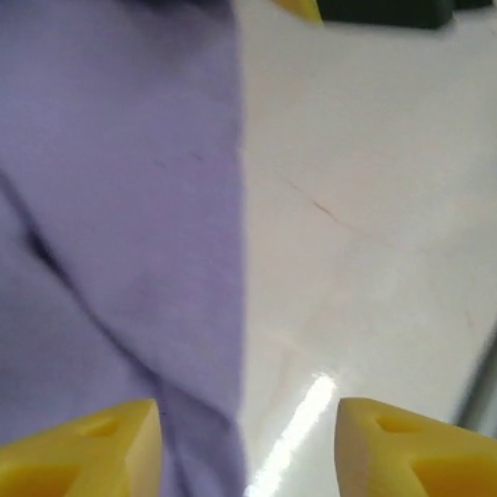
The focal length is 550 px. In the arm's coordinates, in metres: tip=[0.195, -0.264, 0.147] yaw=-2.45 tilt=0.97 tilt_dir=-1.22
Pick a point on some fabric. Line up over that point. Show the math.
Fabric: pixel (16, 176)
Going straight down, the gripper lands at: (97, 456)
Offset right in the picture ~ -0.044 m
Offset up in the picture ~ 0.087 m
Picture right, in the arm's axes = (cos(yaw), sin(yaw)) = (cos(-2.45), sin(-2.45)) = (-0.770, -0.638)
Picture up, in the arm's axes = (-sin(yaw), cos(yaw)) = (0.638, -0.770)
Move = offset right * picture right + offset up * picture up = -0.044 * (-0.770, -0.638) + 0.087 * (0.638, -0.770) = (0.089, -0.039) m
Goal = tip + move = (0.195, -0.264) + (0.089, -0.039) = (0.284, -0.303) m
Length of the move = sqrt(0.089**2 + (-0.039)**2) = 0.097 m
Lined up already (within 0.02 m)? 0.097 >= 0.02, so no
